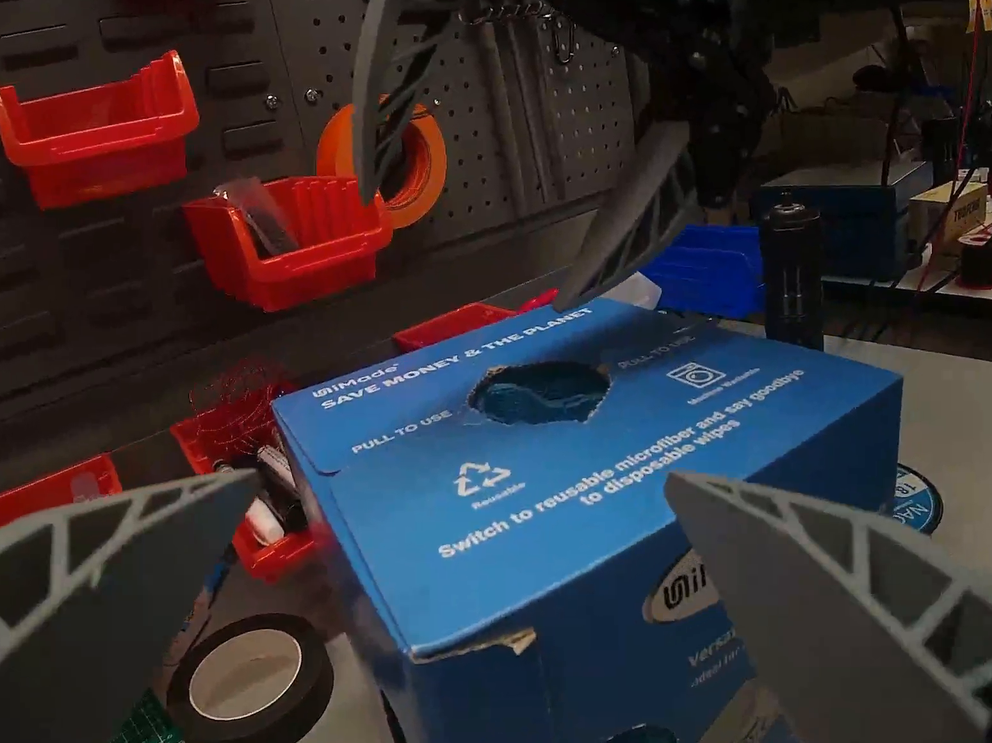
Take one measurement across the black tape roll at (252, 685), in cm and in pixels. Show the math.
Physical span ≈ 10.6 cm
Edges: (178, 724), (327, 654)
Span in the image = √((327 − 178)² + (724 − 654)²) = 165 px
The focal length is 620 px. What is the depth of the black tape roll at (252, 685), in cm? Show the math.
Depth = focal length × physical span ÷ span in the image = 620 × 10.6 ÷ 165 = 39.8 cm
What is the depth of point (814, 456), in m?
0.18
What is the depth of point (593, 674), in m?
0.15
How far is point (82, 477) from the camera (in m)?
0.42
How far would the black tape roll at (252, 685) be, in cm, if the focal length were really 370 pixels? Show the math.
Depth = focal length × physical span ÷ span in the image = 370 × 10.6 ÷ 165 = 23.8 cm
